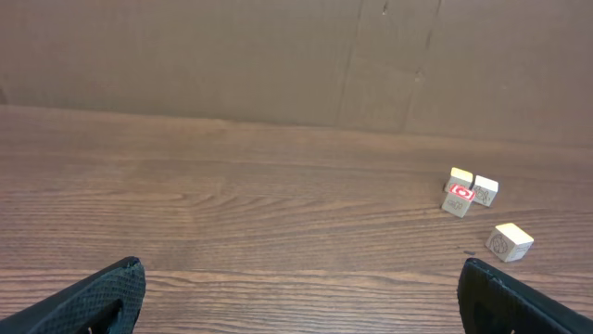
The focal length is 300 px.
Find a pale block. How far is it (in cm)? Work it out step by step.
Location: (485, 188)
Edges: (480, 203), (488, 179)
Apparent size = √((488 − 480)² + (203 − 179)²) = 25 px
Physical size ≈ 3.8 cm
Distance from the camera = focal length × physical size ÷ apparent size = 300 × 3.8 ÷ 25 = 45.6 cm
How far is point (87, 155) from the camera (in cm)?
43.5
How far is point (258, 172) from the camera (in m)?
0.45
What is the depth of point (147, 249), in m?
0.30
